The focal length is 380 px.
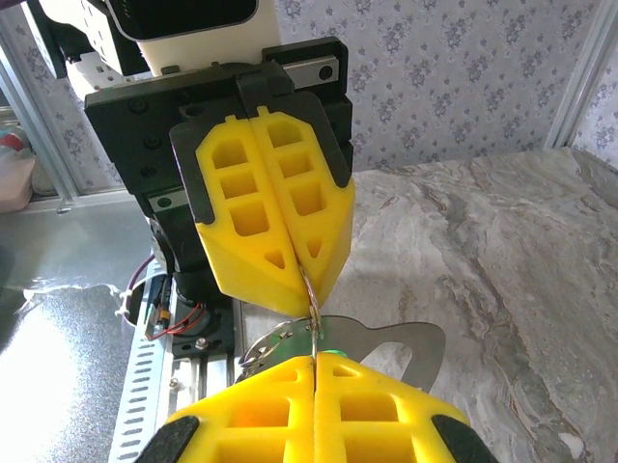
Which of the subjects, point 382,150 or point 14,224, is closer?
point 14,224

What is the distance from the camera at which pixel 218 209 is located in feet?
0.367

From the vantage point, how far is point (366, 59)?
2.176 feet

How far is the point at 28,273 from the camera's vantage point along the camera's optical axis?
53.6 cm

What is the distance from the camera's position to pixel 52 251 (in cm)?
57.3

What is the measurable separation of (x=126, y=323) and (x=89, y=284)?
10.1 centimetres

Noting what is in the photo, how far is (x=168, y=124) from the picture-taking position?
0.455 ft

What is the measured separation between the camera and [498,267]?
20.50 inches

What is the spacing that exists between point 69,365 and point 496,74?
33.15 inches

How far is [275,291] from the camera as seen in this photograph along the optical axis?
0.362 feet

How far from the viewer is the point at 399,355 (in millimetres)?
420

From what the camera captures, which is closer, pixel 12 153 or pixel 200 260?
pixel 200 260

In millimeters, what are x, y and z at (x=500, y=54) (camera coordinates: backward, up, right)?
(-705, 336, 360)

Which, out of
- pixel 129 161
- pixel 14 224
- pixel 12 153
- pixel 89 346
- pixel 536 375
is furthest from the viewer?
pixel 12 153

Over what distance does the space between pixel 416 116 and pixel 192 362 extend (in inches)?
23.97

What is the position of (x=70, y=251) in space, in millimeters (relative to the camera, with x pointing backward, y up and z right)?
(-573, -30, -368)

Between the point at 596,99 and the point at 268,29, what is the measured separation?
878 millimetres
